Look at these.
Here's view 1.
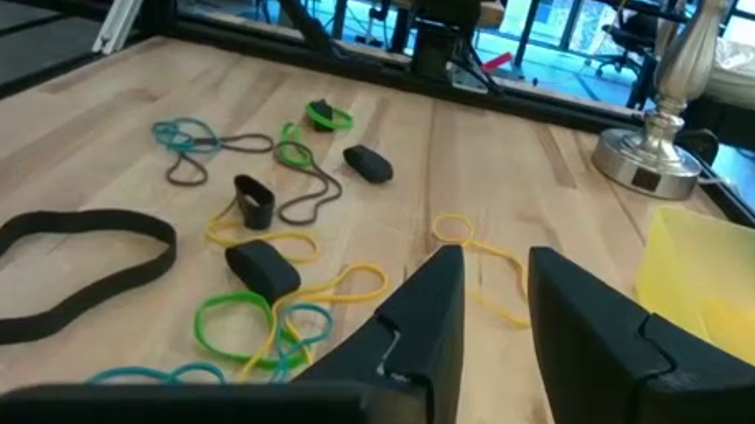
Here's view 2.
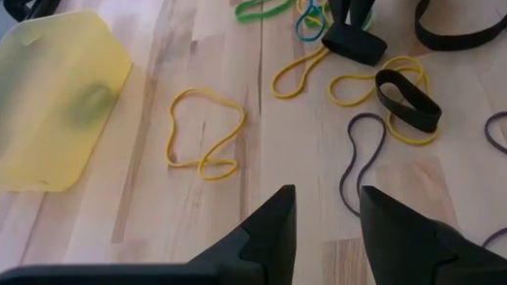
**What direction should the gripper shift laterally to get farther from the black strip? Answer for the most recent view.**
left

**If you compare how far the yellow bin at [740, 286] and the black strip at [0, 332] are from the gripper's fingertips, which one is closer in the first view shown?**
the black strip

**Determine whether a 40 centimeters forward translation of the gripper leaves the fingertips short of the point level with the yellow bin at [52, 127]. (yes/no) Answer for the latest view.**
no

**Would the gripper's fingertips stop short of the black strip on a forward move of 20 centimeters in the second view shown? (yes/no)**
no

